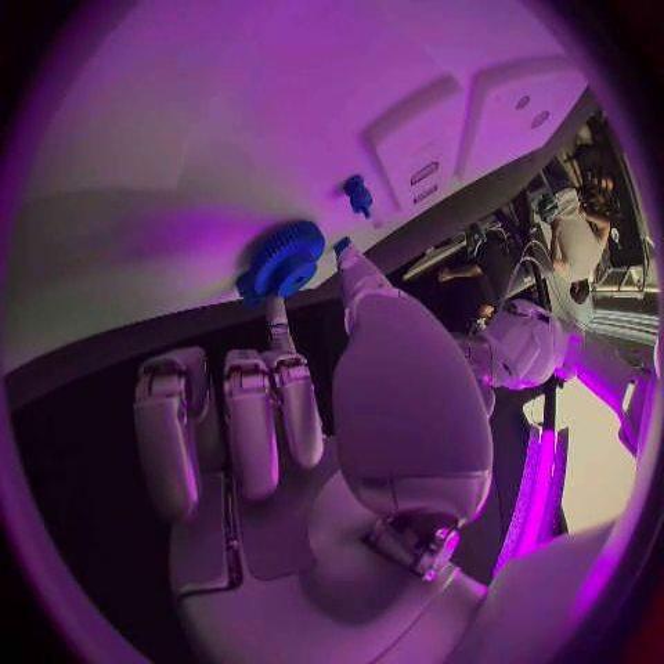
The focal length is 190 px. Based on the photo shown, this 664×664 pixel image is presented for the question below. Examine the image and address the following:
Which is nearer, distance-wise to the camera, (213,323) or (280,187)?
(280,187)

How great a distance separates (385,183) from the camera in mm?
113

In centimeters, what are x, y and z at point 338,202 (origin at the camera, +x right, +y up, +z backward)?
(0.8, 7.1, -11.7)

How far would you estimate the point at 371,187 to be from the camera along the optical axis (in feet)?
0.373

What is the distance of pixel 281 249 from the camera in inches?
4.44

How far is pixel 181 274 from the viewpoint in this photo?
0.308 ft

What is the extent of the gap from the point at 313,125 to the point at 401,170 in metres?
0.069

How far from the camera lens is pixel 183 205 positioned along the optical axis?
0.057m

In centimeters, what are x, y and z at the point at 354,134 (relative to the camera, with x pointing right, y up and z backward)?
(1.3, 7.2, -6.7)

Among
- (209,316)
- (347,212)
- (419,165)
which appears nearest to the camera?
(419,165)

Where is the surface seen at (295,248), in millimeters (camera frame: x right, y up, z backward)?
(-21, 44, -119)

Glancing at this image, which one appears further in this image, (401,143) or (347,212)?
(347,212)

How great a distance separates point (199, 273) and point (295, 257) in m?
0.066

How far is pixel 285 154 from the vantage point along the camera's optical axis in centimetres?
6.4

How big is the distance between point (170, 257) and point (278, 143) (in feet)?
0.237

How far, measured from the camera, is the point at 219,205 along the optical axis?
0.228 ft

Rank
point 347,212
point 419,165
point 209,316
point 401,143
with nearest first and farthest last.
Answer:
point 401,143
point 419,165
point 347,212
point 209,316

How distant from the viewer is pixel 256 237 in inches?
4.25

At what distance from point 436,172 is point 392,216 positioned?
2.66 inches

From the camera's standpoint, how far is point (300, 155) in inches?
2.69

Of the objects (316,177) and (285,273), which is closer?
(316,177)

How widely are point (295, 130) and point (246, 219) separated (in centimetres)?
4.8

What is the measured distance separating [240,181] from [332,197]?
0.062 m
